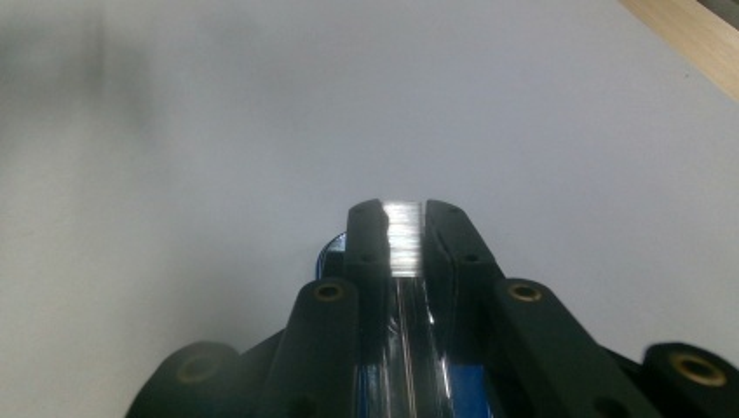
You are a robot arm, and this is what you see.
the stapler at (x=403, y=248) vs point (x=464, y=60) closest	the stapler at (x=403, y=248)
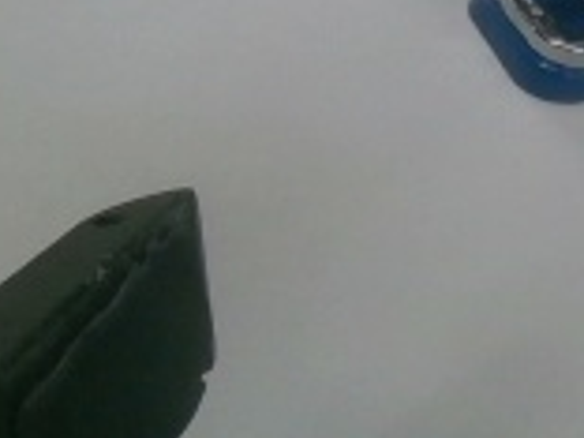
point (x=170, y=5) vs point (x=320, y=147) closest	point (x=320, y=147)
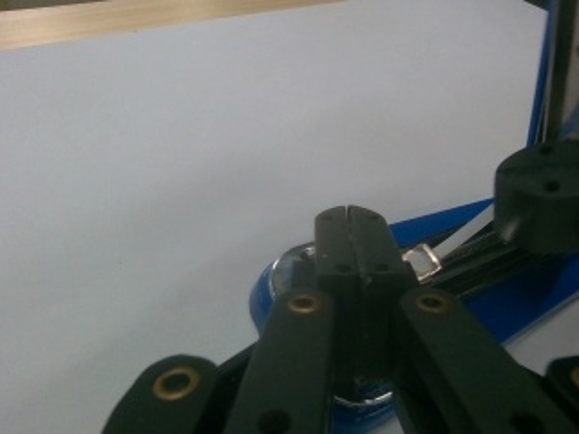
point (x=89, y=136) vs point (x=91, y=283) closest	point (x=91, y=283)
